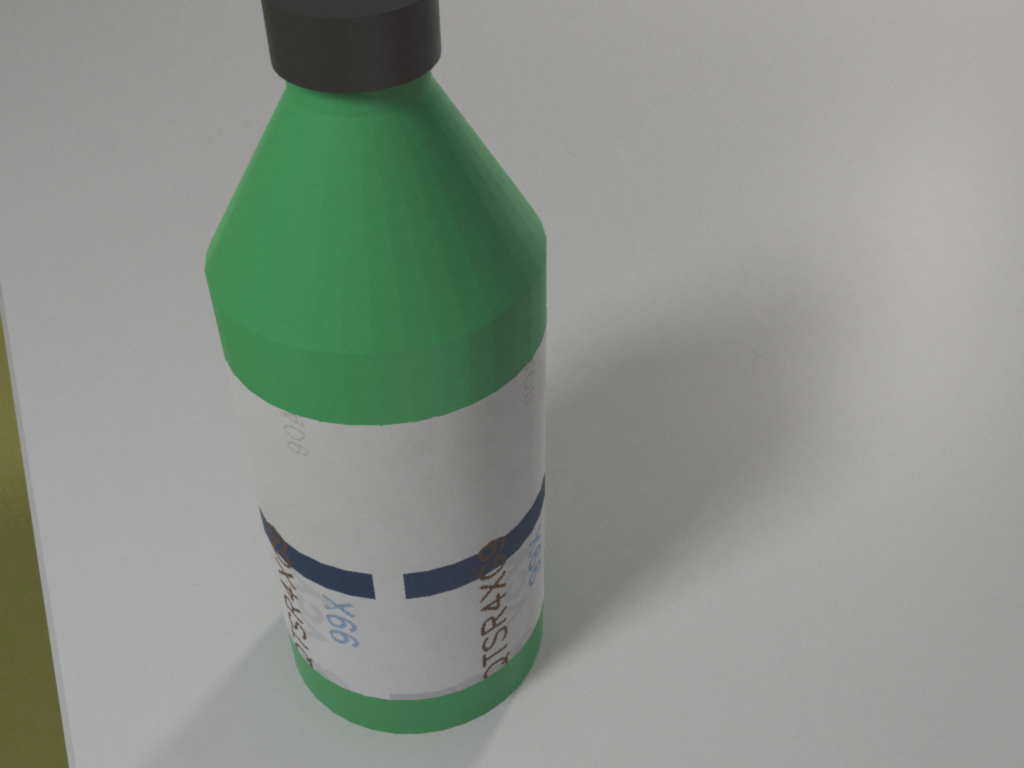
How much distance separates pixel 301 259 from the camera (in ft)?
0.66

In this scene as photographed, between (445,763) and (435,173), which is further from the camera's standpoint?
(445,763)

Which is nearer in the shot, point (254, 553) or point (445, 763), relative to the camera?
point (445, 763)

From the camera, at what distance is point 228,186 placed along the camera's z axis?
0.48 metres

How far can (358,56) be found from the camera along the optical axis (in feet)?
0.61

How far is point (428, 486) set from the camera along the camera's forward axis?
0.23 metres

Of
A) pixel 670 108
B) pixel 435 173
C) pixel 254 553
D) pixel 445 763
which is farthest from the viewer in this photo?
pixel 670 108

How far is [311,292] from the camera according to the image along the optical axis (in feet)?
0.66

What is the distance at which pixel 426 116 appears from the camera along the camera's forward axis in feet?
0.66

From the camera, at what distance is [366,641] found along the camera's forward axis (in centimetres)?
26.0

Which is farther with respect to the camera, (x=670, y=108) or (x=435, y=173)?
(x=670, y=108)

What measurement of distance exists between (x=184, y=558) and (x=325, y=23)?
192 millimetres

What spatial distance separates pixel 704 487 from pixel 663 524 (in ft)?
0.07

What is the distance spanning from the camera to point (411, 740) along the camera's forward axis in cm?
28.2

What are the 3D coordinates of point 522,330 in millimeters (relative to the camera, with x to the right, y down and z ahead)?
(2, -10, 220)

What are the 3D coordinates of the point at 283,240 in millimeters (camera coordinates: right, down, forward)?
(-41, -25, 202)

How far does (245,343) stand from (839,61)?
0.43 metres

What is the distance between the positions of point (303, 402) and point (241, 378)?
17 millimetres

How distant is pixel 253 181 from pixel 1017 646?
0.753 feet

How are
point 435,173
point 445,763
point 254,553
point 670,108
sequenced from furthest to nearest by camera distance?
1. point 670,108
2. point 254,553
3. point 445,763
4. point 435,173

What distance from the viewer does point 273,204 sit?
0.20 m

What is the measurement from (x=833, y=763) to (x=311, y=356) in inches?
6.53

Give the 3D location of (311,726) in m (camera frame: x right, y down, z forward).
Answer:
(-0.050, 0.086, 0.286)
